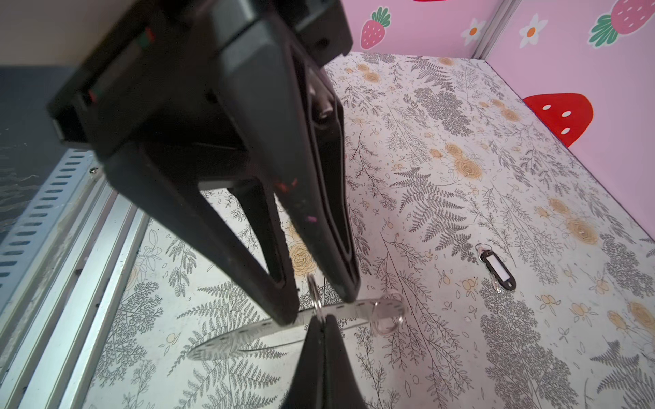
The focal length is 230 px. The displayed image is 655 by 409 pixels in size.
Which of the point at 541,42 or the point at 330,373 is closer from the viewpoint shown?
the point at 330,373

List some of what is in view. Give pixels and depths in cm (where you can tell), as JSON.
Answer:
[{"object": "oval tag", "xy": [497, 266], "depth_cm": 28.7}, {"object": "flat keyring", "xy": [248, 336]}]

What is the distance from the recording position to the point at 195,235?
0.251 feet

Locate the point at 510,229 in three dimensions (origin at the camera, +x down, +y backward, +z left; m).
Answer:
(0.041, -0.325, -0.265)

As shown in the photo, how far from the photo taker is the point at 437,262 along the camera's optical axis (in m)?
0.29

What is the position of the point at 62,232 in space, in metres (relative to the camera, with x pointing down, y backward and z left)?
(0.035, -0.258, 0.295)

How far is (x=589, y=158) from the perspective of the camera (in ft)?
1.45

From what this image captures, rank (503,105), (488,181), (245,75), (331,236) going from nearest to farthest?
(245,75) → (331,236) → (488,181) → (503,105)

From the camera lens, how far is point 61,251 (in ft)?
0.81

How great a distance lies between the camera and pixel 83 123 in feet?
0.23

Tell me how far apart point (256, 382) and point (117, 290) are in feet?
0.55

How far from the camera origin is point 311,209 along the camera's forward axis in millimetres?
69

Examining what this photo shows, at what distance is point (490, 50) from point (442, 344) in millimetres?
749

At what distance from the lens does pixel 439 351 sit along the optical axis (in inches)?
9.16

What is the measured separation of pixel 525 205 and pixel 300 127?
43.2 cm

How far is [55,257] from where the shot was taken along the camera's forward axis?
24.3 centimetres

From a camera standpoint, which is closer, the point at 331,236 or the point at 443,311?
the point at 331,236

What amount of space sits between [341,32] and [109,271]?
309mm
